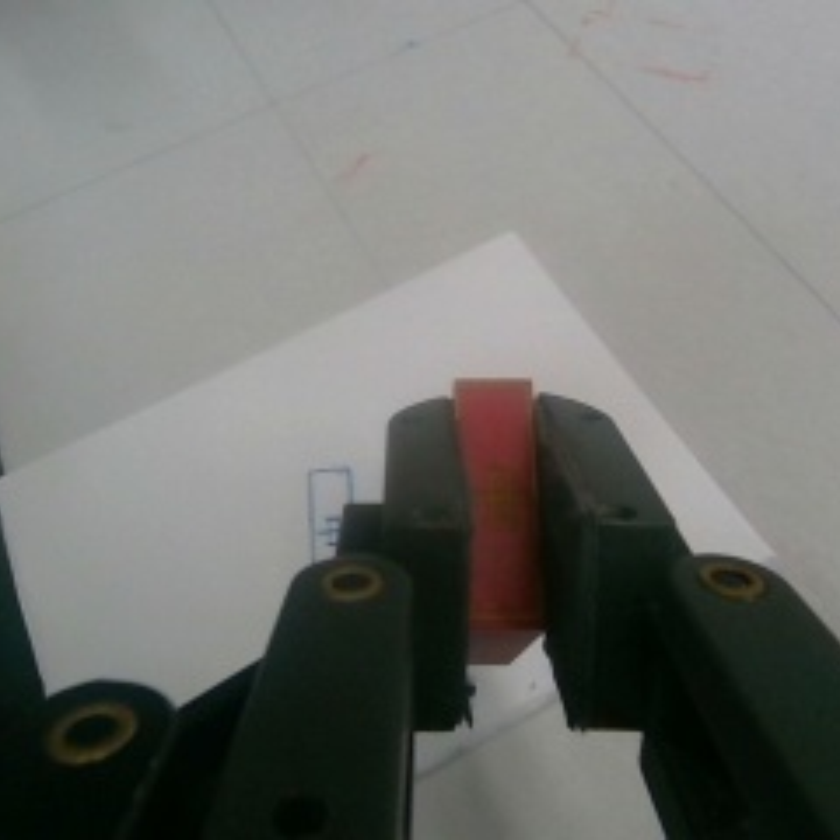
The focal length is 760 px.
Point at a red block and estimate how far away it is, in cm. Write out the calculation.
Position in the image: (495, 400)
Endpoints: (492, 378), (508, 658)
Apparent span = √((508 − 492)² + (658 − 378)²) = 280 px
Real span ≈ 4.1 cm
Distance = focal length × real span / apparent span = 760 × 4.1 / 280 = 11.1 cm
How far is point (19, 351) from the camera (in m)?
0.204
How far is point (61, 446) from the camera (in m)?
0.189
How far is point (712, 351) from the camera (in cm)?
18.4
